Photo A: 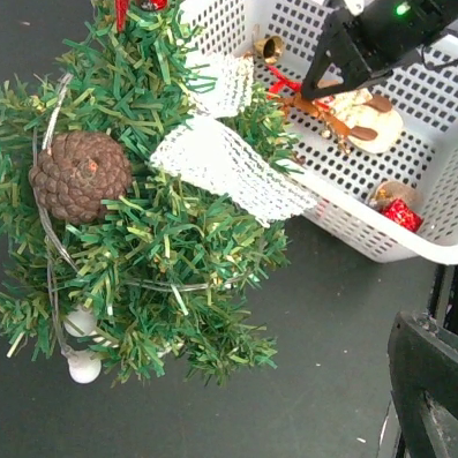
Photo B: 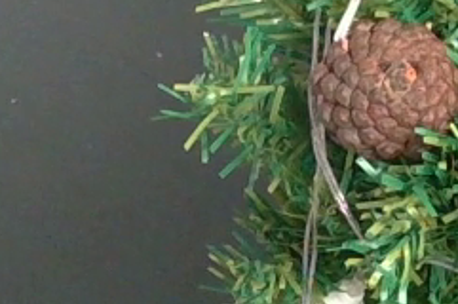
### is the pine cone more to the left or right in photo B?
right

